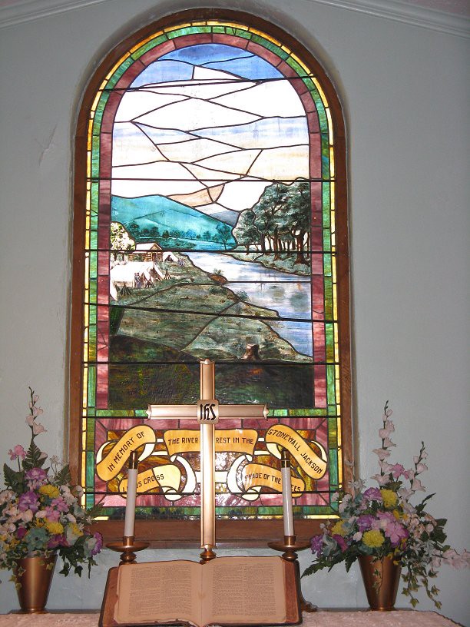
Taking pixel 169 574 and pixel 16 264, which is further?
pixel 16 264

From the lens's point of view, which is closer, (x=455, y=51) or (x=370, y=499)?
(x=370, y=499)

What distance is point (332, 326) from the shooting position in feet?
13.8

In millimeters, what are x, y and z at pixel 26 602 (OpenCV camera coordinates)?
(-888, 1232, 3385)

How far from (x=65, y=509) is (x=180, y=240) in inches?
62.9

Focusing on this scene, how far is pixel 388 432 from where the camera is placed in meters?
3.73

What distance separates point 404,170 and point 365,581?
83.5 inches

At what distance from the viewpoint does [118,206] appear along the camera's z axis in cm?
437

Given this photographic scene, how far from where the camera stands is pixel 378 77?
440 centimetres

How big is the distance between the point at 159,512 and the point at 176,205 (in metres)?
1.64

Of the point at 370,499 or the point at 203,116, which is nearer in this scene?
the point at 370,499

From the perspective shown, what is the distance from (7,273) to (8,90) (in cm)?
105

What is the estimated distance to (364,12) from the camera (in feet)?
14.7

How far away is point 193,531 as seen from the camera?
12.8 feet

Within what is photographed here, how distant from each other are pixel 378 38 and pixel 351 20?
19 cm

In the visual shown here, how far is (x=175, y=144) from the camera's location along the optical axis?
14.7ft

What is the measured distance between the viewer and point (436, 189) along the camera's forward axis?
4.23 meters

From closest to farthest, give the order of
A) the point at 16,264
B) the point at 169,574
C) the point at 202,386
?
the point at 169,574
the point at 202,386
the point at 16,264

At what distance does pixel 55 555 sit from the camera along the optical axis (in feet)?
11.3

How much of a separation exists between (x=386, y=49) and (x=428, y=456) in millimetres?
2239

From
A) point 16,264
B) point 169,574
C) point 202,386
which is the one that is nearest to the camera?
point 169,574

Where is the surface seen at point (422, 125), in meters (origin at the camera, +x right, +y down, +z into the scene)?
(1.02, -1.02, 4.32)

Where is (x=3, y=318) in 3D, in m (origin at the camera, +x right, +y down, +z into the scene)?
(-1.20, 0.03, 4.11)
